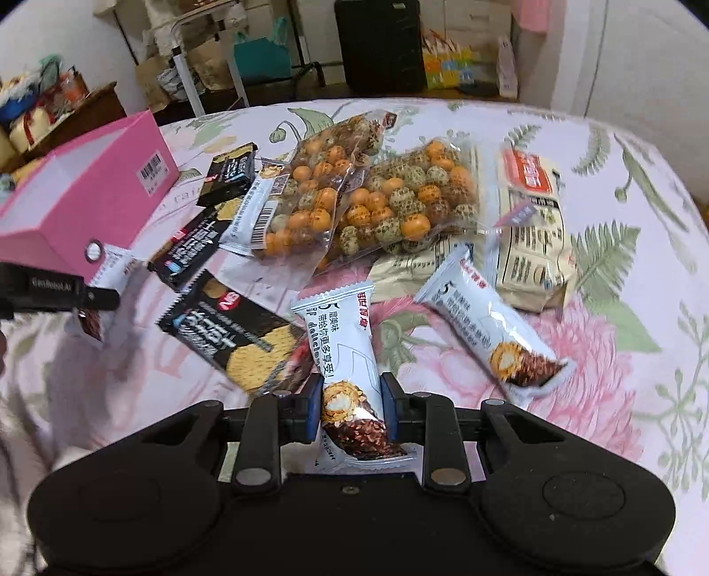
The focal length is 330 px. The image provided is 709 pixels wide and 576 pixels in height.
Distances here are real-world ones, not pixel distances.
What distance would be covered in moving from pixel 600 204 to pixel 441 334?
212 mm

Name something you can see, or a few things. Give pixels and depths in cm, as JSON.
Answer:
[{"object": "beige snack pack", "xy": [532, 222], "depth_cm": 17.8}, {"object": "black suitcase", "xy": [377, 44], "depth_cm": 108.7}]

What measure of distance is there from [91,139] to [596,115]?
1436 millimetres

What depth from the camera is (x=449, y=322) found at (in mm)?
199

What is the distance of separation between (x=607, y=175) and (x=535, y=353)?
0.863ft

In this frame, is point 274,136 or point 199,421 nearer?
point 199,421

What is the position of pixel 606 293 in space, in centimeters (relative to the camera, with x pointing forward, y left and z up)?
(18.9, -18.6, 1.1)

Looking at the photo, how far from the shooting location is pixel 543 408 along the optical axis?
0.16 m

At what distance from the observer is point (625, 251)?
20.2cm

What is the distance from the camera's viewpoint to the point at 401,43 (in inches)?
42.11

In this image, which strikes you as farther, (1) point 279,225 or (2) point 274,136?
(2) point 274,136

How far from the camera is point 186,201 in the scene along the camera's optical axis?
0.32 meters

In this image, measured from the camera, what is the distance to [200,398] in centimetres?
20.0

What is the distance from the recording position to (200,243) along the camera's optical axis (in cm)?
27.0

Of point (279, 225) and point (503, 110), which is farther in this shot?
point (503, 110)

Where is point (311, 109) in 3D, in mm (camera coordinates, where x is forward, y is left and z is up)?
(408, 57, 282)

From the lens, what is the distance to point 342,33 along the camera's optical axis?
41.74 inches

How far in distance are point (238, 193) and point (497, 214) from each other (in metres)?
0.24
